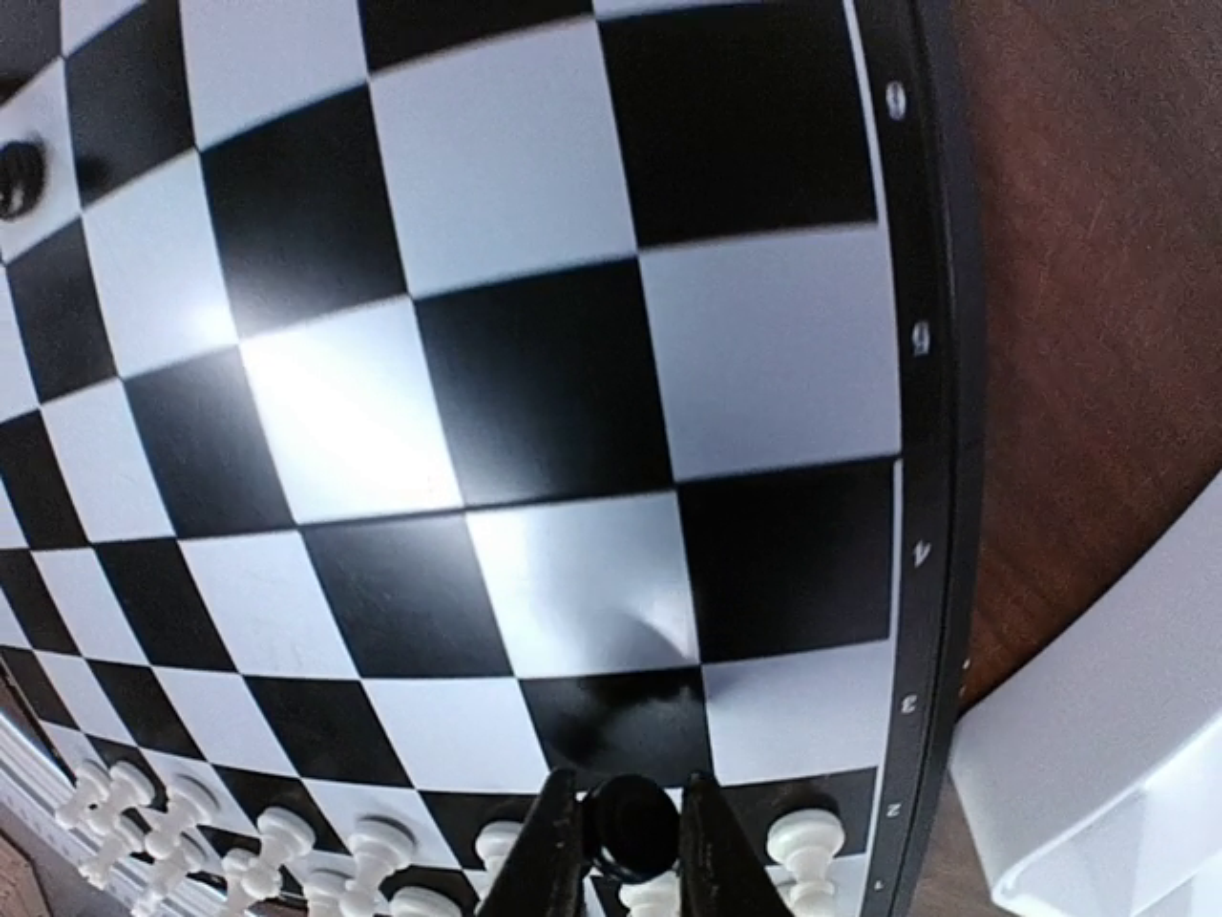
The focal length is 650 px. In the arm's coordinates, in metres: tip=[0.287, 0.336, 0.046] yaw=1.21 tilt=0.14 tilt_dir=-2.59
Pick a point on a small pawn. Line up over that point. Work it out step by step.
Small pawn: at (384, 849)
Going straight down, the gripper lands at: (631, 800)
Gap right in the picture ≈ -0.058 m
Gap up in the picture ≈ -0.043 m
Picture right, in the arm's axes = (cos(yaw), sin(yaw)) = (cos(1.21), sin(1.21)) = (0.353, 0.936)
Picture up, in the arm's axes = (-sin(yaw), cos(yaw)) = (-0.936, 0.353)
Move = gap right · picture right + gap up · picture up = -0.058 · (0.353, 0.936) + (-0.043) · (-0.936, 0.353) = (0.020, -0.069) m
Target = tip + move = (0.287, 0.336) + (0.020, -0.069) = (0.307, 0.267) m
Distance to move = √(0.020² + (-0.069)²) = 0.072 m
Lined up already (within 0.02 m)? 0.072 ≥ 0.02, so no
